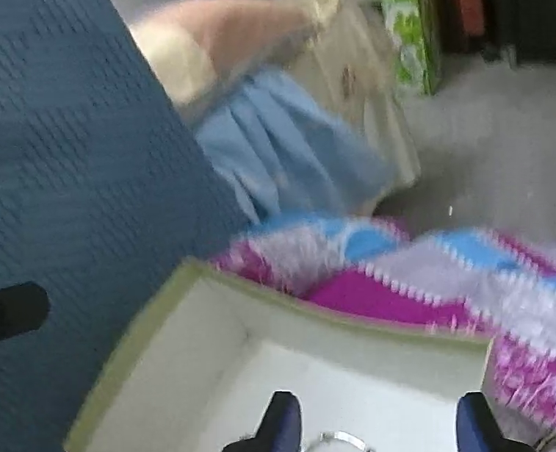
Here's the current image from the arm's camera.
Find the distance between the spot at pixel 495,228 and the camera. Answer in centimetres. The spot at pixel 495,228 sits about 89.4 cm away.
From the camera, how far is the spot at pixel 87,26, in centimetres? The camera is 32.0 cm from the spot at pixel 87,26.
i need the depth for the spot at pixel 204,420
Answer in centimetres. Its depth is about 36.6 cm.
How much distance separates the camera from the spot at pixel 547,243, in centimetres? The camera is 81.1 cm from the spot at pixel 547,243.
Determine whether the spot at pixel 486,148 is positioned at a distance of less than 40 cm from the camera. No
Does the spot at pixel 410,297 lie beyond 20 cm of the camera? Yes
